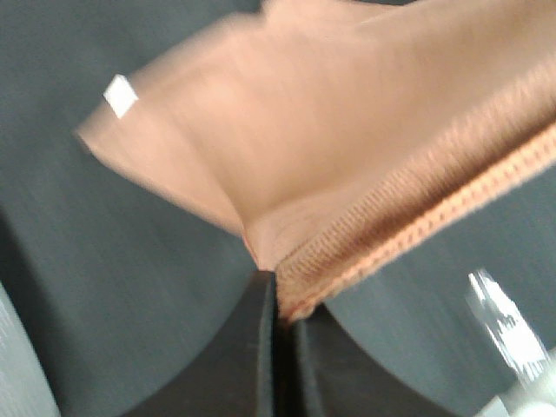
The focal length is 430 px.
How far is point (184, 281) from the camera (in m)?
0.417
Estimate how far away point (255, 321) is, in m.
0.088
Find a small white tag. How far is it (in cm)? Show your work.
Pixel: (120, 96)
Opposite edges: (108, 103), (131, 87)
Apparent size = √((131 - 108)² + (103 - 87)²) = 28 px
True size ≈ 2.8 cm
Distance = focal length · true size / apparent size = 430 · 2.8 / 28 = 43.0 cm
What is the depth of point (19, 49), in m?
0.452
